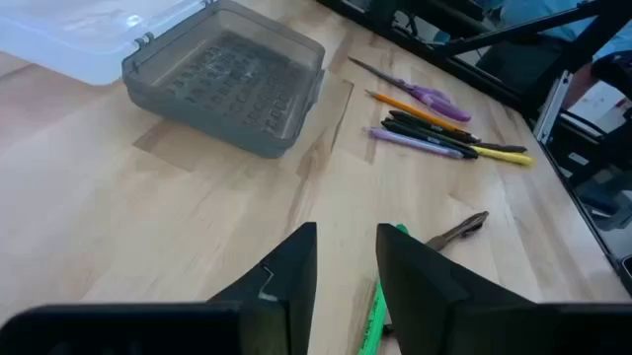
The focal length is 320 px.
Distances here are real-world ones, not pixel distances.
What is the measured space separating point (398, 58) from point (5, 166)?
53.5 centimetres

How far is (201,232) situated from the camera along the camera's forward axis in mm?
182

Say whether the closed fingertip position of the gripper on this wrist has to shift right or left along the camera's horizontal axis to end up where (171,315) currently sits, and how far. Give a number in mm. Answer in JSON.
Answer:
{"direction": "left", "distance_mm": 26}

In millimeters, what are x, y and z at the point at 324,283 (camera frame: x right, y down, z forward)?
(3, 62, 194)

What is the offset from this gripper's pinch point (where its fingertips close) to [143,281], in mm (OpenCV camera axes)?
(-96, 30, 45)

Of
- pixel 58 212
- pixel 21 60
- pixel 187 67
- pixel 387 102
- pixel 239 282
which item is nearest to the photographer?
pixel 239 282

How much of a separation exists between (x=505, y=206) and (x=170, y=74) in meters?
0.353

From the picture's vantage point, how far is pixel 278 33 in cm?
36.6

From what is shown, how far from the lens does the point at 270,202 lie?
0.702 ft

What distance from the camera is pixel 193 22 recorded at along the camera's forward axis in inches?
11.71

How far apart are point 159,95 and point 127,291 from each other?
0.129 metres

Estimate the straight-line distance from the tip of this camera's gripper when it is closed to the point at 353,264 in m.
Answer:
0.109

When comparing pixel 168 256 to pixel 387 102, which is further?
pixel 387 102

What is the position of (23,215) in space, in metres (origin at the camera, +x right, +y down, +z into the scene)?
(-0.141, 0.016, 0.152)

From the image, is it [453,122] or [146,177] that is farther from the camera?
[453,122]

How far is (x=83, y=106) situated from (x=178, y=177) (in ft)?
0.252

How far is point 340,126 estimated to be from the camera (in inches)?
12.28

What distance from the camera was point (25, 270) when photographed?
138 mm

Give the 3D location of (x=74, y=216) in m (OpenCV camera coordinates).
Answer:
(-0.124, 0.018, 0.160)

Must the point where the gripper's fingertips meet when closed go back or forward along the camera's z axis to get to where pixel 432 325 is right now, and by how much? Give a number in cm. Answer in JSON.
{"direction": "back", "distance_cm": 4.4}

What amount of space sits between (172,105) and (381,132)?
0.199 meters

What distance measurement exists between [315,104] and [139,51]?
15.7 cm

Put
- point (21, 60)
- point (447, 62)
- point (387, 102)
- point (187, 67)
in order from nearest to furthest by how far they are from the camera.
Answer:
point (21, 60), point (187, 67), point (387, 102), point (447, 62)

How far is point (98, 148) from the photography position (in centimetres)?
18.7

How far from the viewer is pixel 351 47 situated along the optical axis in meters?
0.484

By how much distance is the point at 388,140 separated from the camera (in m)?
0.335
